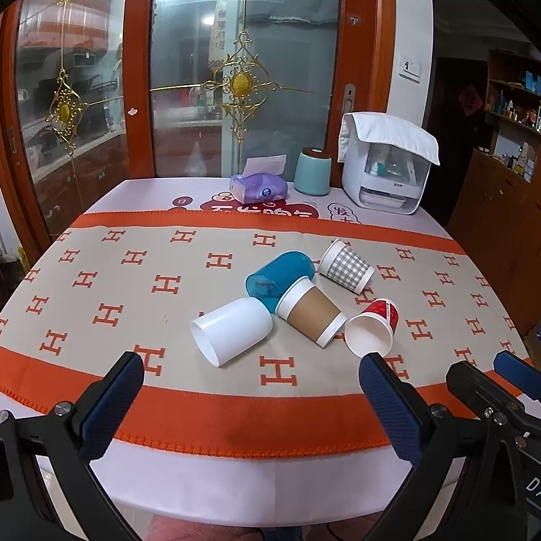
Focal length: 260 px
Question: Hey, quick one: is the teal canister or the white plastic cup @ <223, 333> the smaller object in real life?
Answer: white plastic cup

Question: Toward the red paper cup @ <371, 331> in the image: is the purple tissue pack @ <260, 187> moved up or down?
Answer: down

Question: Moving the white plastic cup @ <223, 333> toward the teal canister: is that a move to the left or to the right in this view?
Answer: right

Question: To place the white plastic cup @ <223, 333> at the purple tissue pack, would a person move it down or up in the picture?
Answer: up

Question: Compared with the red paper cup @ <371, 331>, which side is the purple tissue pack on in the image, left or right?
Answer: left

